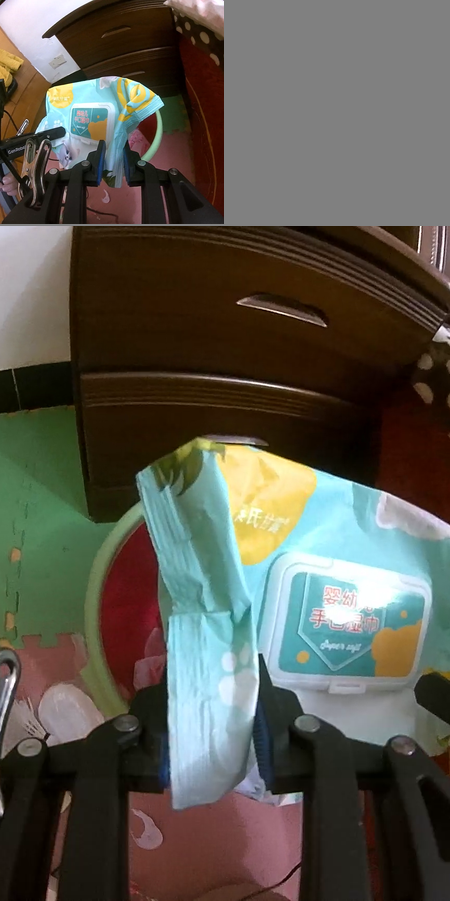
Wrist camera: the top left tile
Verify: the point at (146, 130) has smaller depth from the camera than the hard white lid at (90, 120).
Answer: No
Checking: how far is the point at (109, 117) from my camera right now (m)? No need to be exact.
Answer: The point at (109, 117) sits about 0.14 m away.
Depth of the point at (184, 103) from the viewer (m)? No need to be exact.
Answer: It's about 0.45 m away.
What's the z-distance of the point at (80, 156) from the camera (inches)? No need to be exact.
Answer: 6 in or so.
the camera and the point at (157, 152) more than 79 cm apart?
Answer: No
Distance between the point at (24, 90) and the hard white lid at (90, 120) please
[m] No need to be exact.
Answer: Close to 0.92 m.
